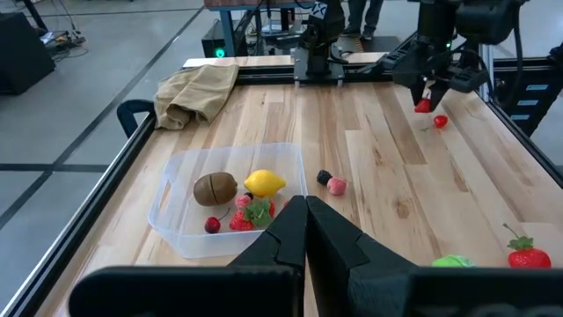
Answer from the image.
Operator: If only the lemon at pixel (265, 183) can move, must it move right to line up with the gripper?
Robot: yes
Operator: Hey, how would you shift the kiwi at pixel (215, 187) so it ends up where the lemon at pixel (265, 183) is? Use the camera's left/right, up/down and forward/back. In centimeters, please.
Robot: 7.3 cm right, 0.5 cm up and 0.2 cm forward
